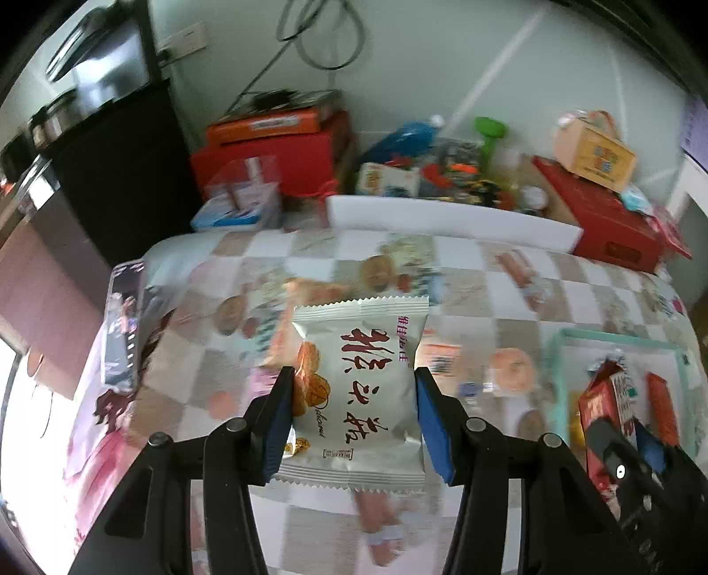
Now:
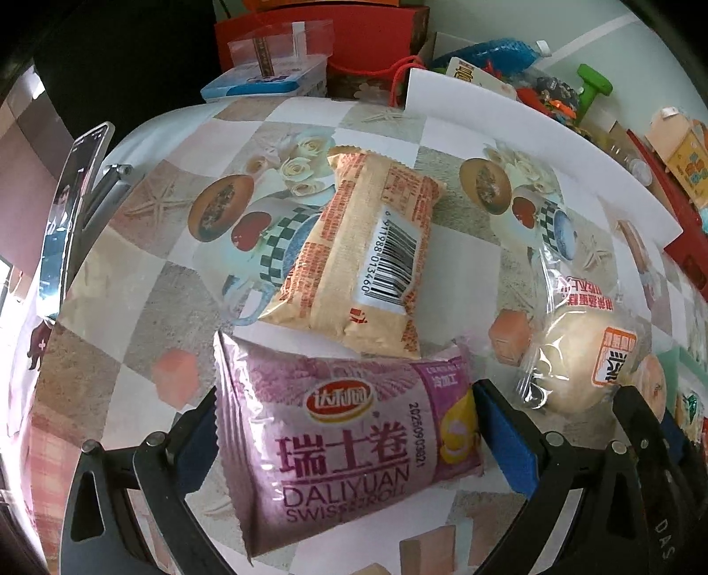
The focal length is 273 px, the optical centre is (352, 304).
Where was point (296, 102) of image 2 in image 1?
[262, 237]
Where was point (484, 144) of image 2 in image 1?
[379, 243]
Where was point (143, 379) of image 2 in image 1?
[201, 409]
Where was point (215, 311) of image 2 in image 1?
[238, 370]
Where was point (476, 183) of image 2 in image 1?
[369, 275]
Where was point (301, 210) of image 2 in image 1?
[274, 314]
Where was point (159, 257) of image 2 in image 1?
[201, 346]
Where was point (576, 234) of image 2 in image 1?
[447, 284]
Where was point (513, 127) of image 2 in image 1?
[404, 217]
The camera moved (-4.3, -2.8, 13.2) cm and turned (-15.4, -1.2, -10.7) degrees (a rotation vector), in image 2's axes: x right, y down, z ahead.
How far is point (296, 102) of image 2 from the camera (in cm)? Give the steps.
In image 1: (262, 237)
Lens distortion: too large to triangulate
Depth by eye ≈ 18.3 cm
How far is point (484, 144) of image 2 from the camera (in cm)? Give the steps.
In image 1: (379, 243)
Lens distortion: too large to triangulate
Depth by eye ≈ 17.0 cm
